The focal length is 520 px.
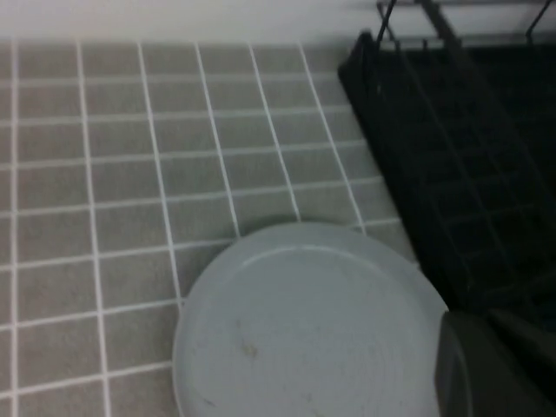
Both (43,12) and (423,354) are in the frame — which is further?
(43,12)

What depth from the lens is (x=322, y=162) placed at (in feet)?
1.420

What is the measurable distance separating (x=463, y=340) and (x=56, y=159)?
1.173ft

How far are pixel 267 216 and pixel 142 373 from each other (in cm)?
14.2

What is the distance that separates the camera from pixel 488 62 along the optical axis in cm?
51.2

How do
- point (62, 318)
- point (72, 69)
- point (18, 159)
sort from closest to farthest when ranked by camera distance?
1. point (62, 318)
2. point (18, 159)
3. point (72, 69)

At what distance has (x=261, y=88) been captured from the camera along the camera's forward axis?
46.3cm

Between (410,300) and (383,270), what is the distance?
0.028 meters

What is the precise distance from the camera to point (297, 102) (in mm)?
461

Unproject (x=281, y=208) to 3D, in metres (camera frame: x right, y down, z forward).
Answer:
(0.005, -0.005, 0.402)

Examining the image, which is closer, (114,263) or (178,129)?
(114,263)

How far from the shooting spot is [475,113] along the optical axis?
1.549 feet

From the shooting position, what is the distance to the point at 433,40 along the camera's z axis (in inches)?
19.80

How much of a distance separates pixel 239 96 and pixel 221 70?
32mm

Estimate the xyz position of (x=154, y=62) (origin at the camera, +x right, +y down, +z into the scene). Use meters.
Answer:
(-0.104, -0.133, 0.455)

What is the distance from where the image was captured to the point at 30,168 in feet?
1.247

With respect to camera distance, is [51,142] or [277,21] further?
[277,21]

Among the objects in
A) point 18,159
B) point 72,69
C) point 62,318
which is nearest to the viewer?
point 62,318

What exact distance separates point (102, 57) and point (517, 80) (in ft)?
1.252

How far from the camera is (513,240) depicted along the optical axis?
408 mm

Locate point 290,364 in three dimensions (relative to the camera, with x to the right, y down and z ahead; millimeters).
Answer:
(10, 97, 341)

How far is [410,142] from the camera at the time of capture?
44.0cm
